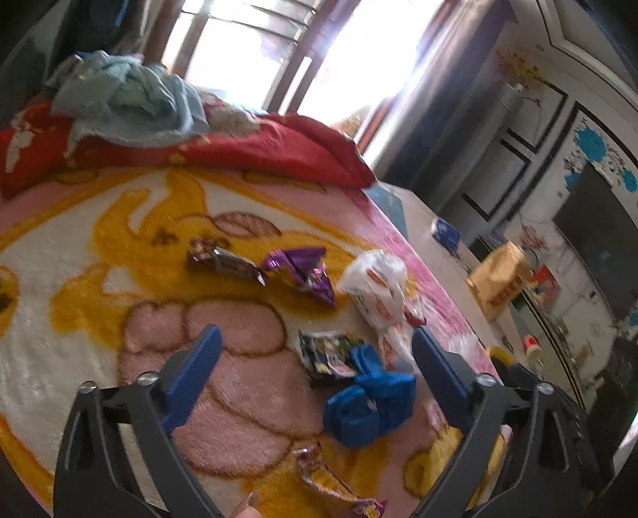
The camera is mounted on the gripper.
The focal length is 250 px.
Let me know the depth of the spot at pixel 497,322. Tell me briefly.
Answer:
74.1 centimeters from the camera.
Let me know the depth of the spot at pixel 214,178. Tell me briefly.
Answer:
31.0 centimeters from the camera.
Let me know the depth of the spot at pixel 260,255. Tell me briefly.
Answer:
24.8 centimeters from the camera.
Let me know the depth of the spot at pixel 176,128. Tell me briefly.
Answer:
27.6 centimeters from the camera.
